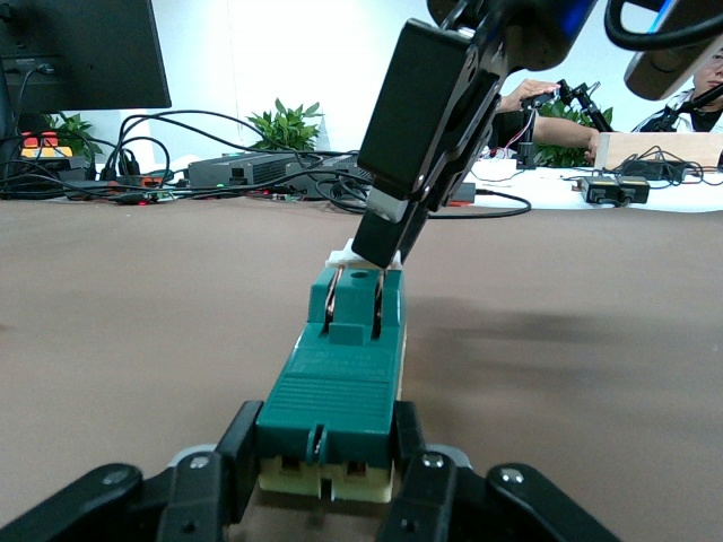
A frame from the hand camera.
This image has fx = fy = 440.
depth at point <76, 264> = 39.4 centimeters
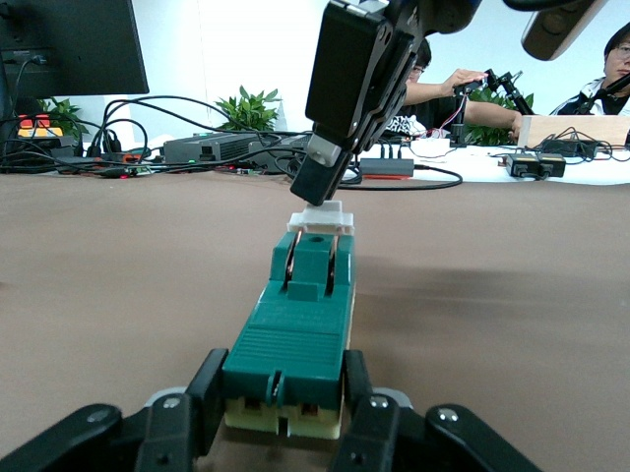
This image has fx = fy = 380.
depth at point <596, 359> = 19.1 centimeters
